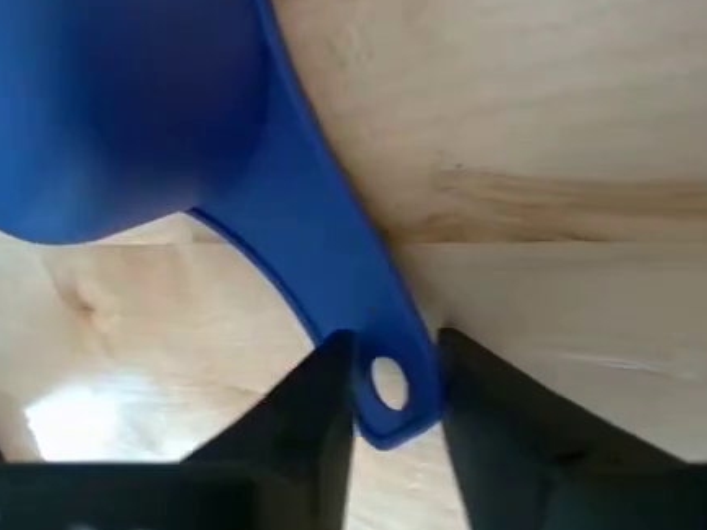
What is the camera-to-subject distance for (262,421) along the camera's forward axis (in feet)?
0.22

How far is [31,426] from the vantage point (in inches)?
12.23

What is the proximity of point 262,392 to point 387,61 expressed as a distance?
0.343 ft

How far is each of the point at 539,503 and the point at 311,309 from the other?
0.227ft

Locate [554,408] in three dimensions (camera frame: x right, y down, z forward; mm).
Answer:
(27, 19, 70)

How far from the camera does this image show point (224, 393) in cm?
17.1

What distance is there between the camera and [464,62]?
0.284 ft

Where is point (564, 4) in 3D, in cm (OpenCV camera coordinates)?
(3.0, -3.8, 7.5)

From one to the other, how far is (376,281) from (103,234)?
56 millimetres

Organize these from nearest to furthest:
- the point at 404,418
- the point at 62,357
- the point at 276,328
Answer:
the point at 404,418
the point at 276,328
the point at 62,357

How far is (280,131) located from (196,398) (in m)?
0.11

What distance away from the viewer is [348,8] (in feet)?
0.31

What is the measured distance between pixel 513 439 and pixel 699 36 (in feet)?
0.19

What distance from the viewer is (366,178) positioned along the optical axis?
0.11m

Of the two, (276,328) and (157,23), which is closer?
(157,23)

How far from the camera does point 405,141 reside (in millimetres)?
98

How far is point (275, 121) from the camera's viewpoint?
0.11m

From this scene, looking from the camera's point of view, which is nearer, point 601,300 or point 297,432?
point 297,432

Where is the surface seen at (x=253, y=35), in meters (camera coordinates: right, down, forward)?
(-0.019, -0.044, 0.100)

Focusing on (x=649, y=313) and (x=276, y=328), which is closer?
(x=649, y=313)

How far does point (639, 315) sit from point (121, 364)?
184mm

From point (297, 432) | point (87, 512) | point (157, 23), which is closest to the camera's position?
point (87, 512)

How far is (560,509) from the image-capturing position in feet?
0.20
